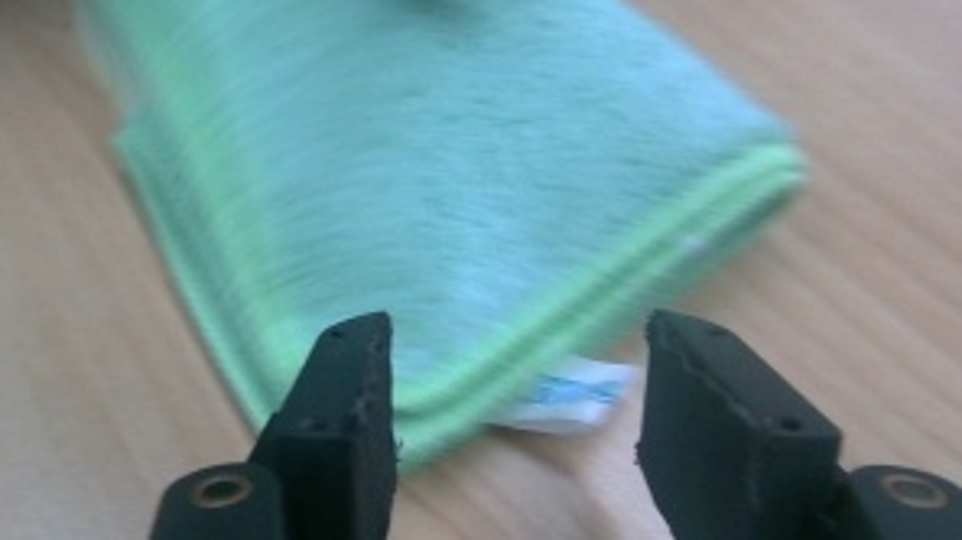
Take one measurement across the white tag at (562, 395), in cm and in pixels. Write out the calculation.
Physical size ≈ 1.4 cm
Opposite edges: (544, 375), (592, 429)
Size in pixels = sqrt((592 - 544)^2 + (429 - 375)^2) = 72 px
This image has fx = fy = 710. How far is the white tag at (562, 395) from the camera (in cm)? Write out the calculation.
Distance from the camera = focal length * physical size / size in pixels = 710 * 1.4 / 72 = 13.8 cm
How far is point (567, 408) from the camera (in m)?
0.14
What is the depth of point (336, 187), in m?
0.16
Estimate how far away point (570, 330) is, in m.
0.14
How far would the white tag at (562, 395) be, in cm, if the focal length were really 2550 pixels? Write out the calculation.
Distance from the camera = focal length * physical size / size in pixels = 2550 * 1.4 / 72 = 49.6 cm
